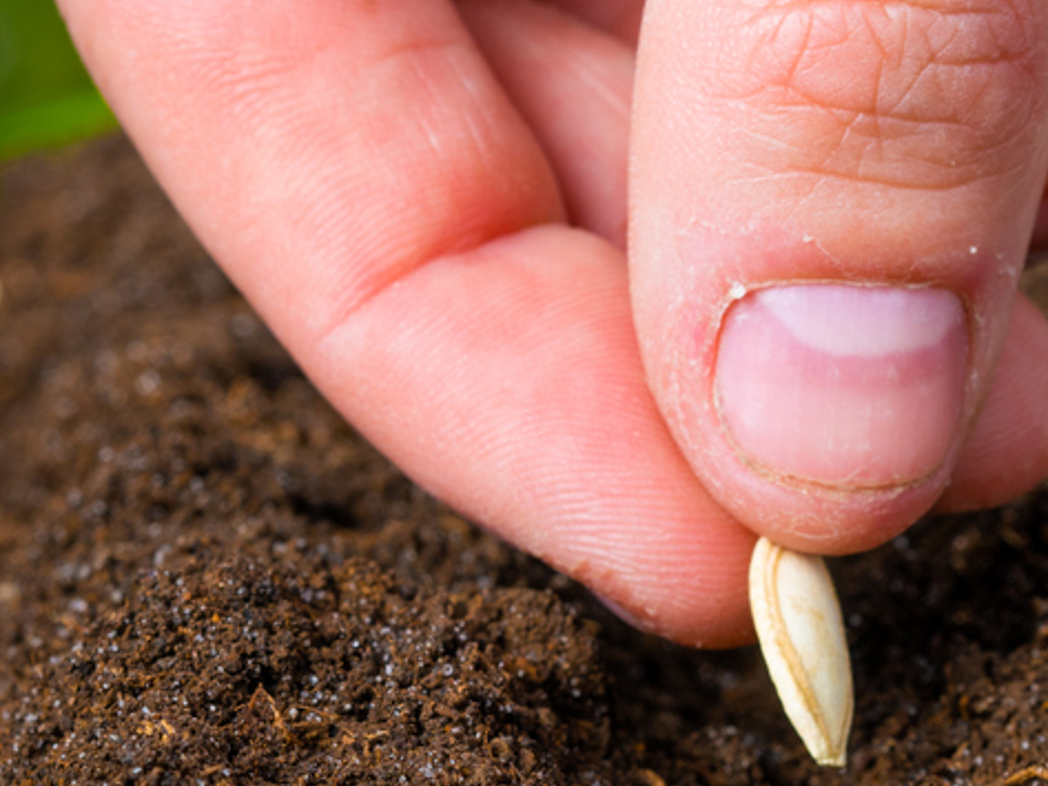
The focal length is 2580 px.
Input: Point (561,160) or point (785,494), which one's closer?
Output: point (785,494)
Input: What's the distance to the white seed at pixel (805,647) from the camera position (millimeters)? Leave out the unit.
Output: 127
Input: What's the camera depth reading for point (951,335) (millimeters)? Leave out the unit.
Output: 122
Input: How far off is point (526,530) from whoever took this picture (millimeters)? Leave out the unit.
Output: 133
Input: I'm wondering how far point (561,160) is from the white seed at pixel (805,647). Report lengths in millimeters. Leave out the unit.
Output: 39
